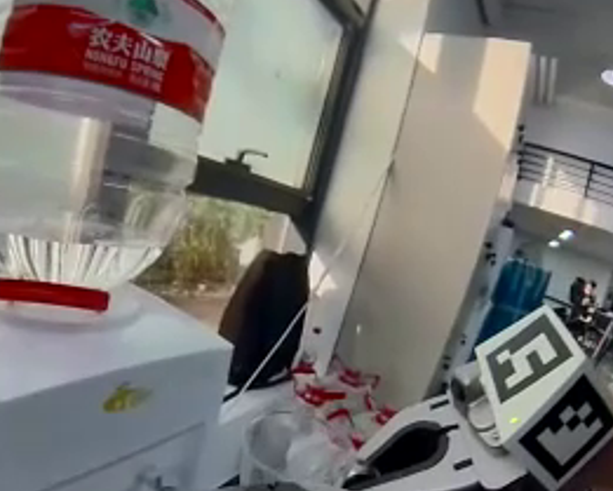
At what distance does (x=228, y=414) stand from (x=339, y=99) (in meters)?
1.322

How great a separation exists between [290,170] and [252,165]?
230 mm

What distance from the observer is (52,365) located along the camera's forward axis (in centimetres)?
23.8

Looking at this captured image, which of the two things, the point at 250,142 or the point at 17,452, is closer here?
the point at 17,452

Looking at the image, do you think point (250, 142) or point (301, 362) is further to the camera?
point (301, 362)

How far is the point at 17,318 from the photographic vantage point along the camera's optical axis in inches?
10.77

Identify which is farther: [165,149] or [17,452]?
[165,149]

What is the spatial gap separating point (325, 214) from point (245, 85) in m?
0.649

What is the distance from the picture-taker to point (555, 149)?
246.56 inches

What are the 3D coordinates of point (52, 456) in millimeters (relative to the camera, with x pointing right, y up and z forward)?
(-212, -172, 219)

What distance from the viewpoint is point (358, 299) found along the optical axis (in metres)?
1.454

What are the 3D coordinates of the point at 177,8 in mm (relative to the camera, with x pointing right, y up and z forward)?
(-105, 207, 271)

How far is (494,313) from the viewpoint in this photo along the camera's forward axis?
2.925m

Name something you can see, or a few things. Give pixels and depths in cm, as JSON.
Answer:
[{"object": "big bottle", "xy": [102, 52], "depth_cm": 24.0}]

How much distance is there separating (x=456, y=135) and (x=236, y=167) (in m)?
0.823

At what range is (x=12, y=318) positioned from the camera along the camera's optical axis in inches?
10.73

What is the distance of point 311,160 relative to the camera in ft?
5.015

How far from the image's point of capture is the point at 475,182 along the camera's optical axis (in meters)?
1.252
